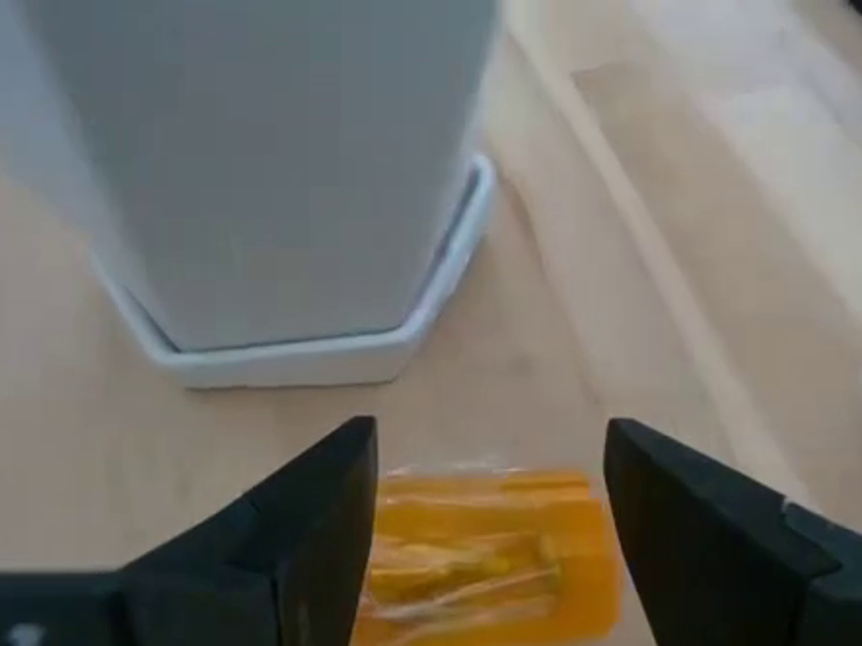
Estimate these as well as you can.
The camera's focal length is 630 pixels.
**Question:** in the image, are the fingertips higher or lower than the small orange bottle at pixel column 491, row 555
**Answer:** Higher

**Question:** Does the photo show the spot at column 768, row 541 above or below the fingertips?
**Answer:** Below

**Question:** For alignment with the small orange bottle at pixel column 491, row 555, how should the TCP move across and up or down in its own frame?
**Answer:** Right by 1 mm, down by 29 mm

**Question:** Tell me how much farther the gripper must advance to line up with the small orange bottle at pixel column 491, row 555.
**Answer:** Around 9 mm

